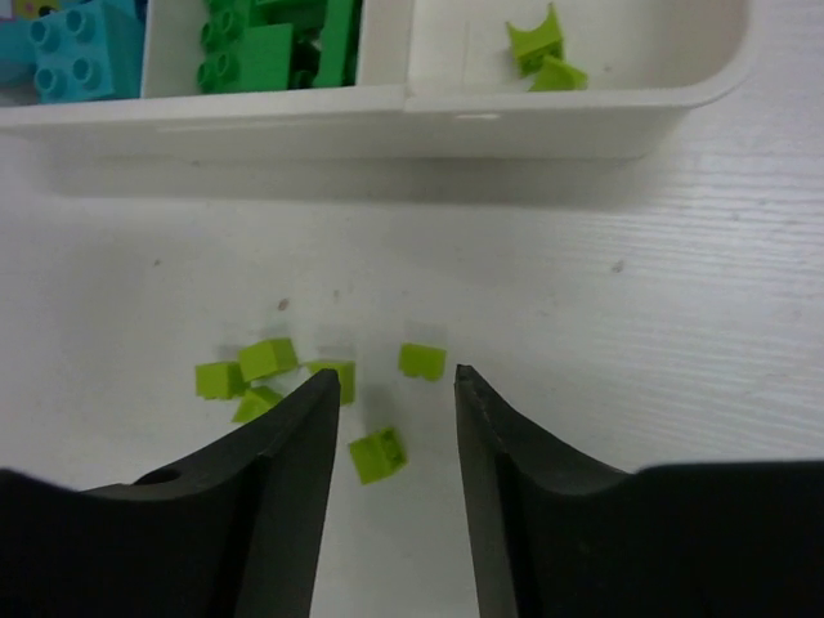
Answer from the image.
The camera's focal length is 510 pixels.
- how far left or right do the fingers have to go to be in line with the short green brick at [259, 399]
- 6 centimeters left
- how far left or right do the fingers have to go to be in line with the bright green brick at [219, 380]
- 7 centimeters left
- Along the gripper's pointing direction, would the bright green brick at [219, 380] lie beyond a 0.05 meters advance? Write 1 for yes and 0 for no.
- 0
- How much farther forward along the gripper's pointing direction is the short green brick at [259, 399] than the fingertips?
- about 2 centimeters
